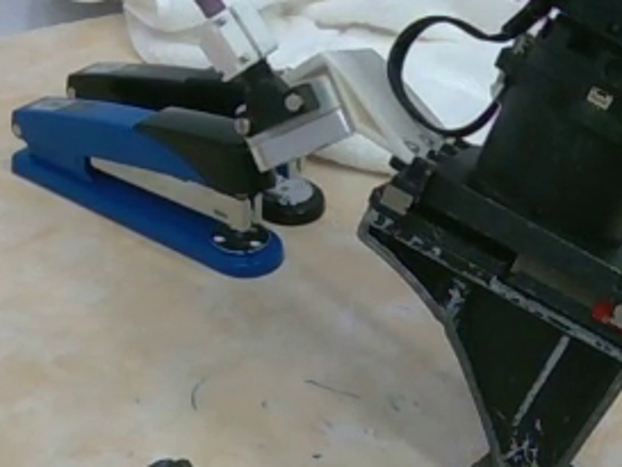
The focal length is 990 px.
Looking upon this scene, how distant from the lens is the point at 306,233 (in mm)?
507

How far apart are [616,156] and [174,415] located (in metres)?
0.203

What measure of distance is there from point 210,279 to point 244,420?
95 millimetres

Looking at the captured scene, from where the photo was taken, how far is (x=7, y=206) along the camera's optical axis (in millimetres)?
512

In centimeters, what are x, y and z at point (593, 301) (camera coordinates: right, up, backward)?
(8.9, -2.1, -30.2)

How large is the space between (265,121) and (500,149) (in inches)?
3.24

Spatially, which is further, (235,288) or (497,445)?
(235,288)

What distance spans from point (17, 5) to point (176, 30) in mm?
124

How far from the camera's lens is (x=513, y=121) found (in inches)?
11.98

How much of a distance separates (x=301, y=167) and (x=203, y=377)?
0.577 ft

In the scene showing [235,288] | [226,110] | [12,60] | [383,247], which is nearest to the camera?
[383,247]

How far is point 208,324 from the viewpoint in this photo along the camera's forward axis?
446 mm

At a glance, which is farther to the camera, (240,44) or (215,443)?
(215,443)

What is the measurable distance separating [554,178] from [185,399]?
18.4 cm

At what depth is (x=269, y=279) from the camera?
0.476 metres

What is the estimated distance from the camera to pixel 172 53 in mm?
642

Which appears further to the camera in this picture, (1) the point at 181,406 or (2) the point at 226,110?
(2) the point at 226,110

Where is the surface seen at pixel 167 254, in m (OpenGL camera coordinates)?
(-0.066, -0.011, -0.488)

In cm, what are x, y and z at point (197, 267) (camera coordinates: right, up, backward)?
(-5.2, -1.7, -48.0)

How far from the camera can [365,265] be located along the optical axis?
488 millimetres

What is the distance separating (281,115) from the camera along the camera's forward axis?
0.343 meters

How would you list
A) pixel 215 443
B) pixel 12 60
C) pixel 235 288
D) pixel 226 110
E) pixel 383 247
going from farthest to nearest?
1. pixel 12 60
2. pixel 226 110
3. pixel 235 288
4. pixel 215 443
5. pixel 383 247

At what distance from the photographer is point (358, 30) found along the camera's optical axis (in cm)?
68.7
